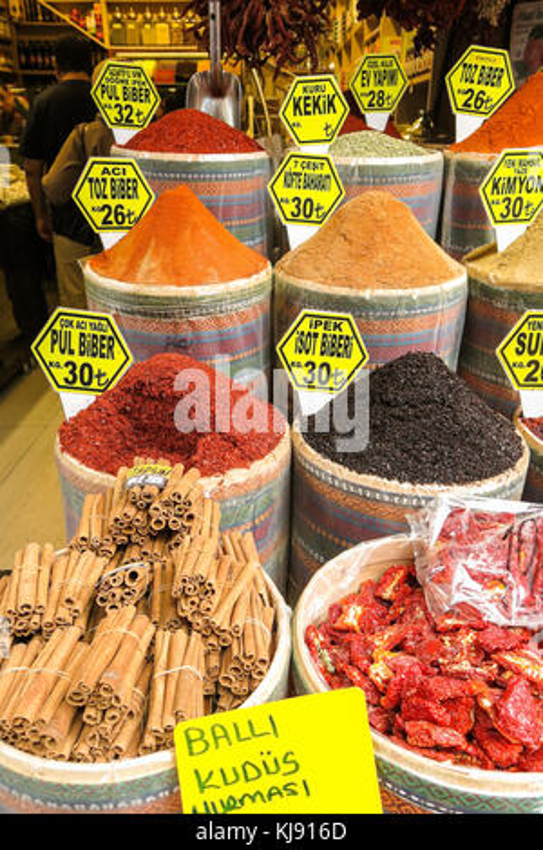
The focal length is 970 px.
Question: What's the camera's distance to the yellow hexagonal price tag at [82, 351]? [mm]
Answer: 1886 millimetres or so.

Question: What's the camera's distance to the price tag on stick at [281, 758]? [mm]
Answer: 1294 millimetres or so.

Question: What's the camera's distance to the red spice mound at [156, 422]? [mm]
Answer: 1817 millimetres or so.

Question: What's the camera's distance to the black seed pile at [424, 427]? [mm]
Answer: 1822 millimetres or so.

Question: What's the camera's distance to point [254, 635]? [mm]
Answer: 1422 millimetres or so.

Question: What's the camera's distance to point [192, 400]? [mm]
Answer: 1809 millimetres or so.

